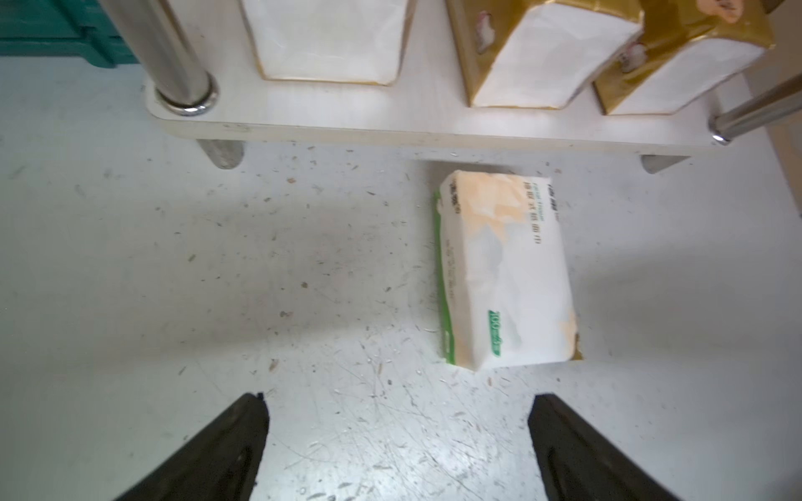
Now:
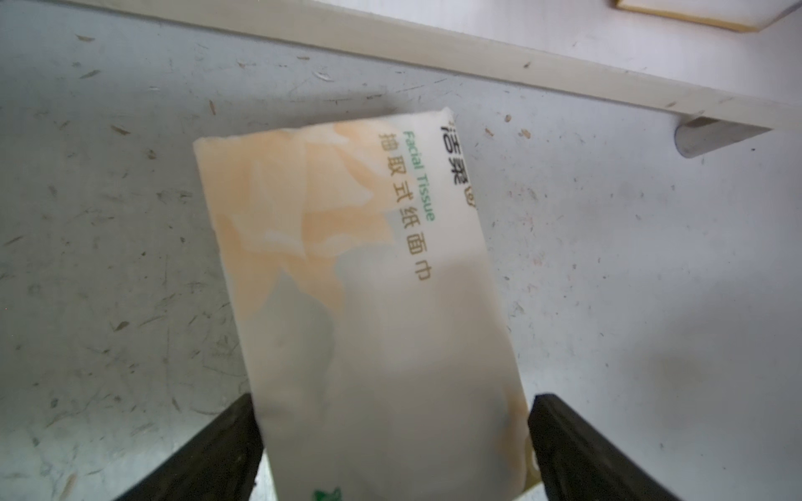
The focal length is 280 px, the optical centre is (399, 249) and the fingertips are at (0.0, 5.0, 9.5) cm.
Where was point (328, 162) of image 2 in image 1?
[505, 188]
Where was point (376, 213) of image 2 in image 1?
[521, 211]
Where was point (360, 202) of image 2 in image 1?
[516, 205]
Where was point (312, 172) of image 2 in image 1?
[499, 190]
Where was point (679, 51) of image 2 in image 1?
[637, 129]
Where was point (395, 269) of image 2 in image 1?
[527, 235]
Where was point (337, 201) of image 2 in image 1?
[508, 203]
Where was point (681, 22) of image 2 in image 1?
[636, 116]
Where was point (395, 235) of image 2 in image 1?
[528, 222]
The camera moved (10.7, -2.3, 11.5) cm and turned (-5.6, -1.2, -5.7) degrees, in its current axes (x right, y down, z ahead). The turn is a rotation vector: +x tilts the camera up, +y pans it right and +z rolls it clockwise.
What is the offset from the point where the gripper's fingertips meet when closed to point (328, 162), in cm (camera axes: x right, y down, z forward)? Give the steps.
Match in image 1: (505, 188)
Lens distortion: small
Without the rotation = (505, 188) rotated by (5.6, 1.2, 5.7) degrees = (522, 170)
Parallax in x = 522 - 328 = 194 px
Pixels from centre = 522 - 399 = 123 px
Depth = (focal length × move right - pixels from centre × move ahead) / parallax = (280 × 10.7 - 123 × 11.5) / 194 = (2996 - 1414.5) / 194 = 1581.5 / 194 = 8.2 cm
Right of the camera = (x - centre x) × depth / focal length = (328 - 399) × 8.2 / 280 = -2.1 cm
Down from the camera = (y - centre y) × depth / focal length = (162 - 249) × 8.2 / 280 = -2.5 cm
From the fingertips = (right, down, depth) - fingertips = (-2.1, -2.5, 8.2) - (0.0, 5.0, 9.5) = (-2.1, -7.5, -1.3) cm
Would the fingertips close on that exact spot? no
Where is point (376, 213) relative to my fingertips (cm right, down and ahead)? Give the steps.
Match in image 1: (521, 211)
Lens distortion: small
Without the rotation = (521, 211) rotated by (5.6, 1.2, 5.7) degrees = (535, 195)
Parallax in x = 535 - 376 = 159 px
Pixels from centre = 535 - 399 = 136 px
Depth = (focal length × move right - pixels from centre × move ahead) / parallax = (280 × 10.7 - 136 × 11.5) / 159 = (2996 - 1564) / 159 = 1432 / 159 = 9.0 cm
Right of the camera = (x - centre x) × depth / focal length = (376 - 399) × 9.0 / 280 = -0.7 cm
Down from the camera = (y - centre y) × depth / focal length = (213 - 249) × 9.0 / 280 = -1.2 cm
From the fingertips = (right, down, depth) - fingertips = (-0.7, -1.2, 9.0) - (0.0, 5.0, 9.5) = (-0.7, -6.2, -0.5) cm
Would the fingertips close on that exact spot? no
